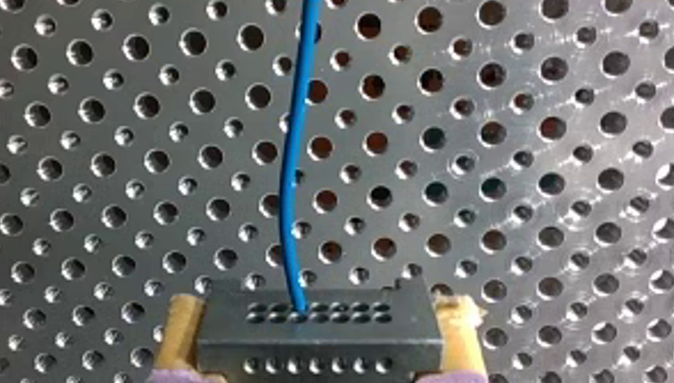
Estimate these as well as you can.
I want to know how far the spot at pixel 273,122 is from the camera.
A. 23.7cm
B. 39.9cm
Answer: A
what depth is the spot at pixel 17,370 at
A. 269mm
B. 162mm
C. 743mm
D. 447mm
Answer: A
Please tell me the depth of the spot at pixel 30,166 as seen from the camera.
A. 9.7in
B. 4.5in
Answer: A
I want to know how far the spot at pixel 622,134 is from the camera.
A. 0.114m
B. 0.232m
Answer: B
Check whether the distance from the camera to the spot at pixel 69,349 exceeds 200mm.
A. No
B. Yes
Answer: B
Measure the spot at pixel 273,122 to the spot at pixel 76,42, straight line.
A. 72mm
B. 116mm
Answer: A
